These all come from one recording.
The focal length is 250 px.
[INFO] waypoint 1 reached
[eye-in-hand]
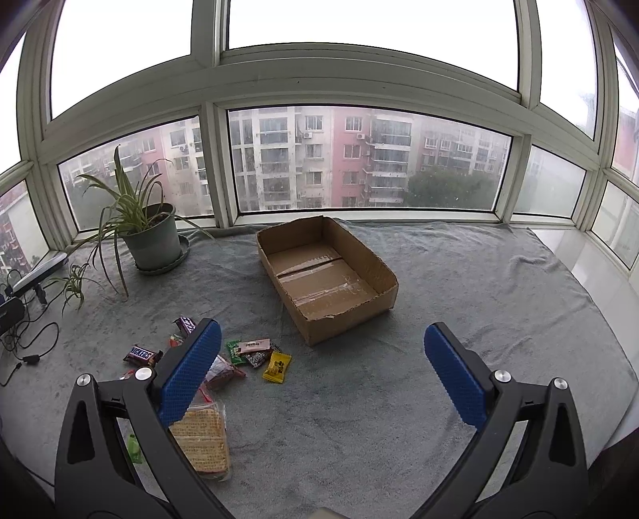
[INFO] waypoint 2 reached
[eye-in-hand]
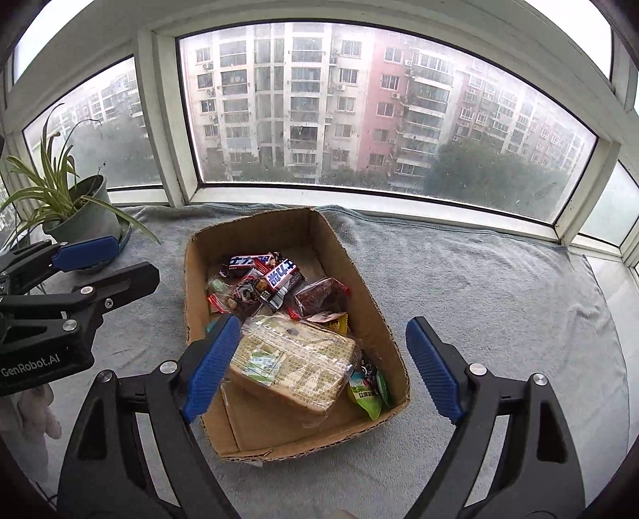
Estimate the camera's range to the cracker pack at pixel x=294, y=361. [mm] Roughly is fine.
198
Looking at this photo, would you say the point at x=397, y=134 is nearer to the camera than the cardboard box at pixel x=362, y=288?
No.
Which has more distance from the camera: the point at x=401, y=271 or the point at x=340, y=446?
point at x=401, y=271
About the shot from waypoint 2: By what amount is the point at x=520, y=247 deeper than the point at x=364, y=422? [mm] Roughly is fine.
200
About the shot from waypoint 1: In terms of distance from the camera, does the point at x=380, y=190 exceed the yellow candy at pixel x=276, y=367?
Yes.
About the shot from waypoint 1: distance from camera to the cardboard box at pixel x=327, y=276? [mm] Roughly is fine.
468
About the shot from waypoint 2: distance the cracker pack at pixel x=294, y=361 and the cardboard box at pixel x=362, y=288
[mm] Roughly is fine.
96
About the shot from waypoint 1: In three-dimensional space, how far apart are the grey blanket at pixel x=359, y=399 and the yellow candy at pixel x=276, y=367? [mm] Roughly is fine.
119
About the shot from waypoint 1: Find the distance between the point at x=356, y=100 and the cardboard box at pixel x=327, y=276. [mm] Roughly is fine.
385
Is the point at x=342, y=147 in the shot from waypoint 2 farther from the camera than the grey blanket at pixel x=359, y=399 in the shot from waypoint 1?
Yes.
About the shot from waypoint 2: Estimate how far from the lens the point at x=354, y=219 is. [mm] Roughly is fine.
386
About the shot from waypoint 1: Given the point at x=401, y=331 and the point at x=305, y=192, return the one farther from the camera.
point at x=305, y=192
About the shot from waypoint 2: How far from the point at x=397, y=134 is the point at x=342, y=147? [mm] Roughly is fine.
90
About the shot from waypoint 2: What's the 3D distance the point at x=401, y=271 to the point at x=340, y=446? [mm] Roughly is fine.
237
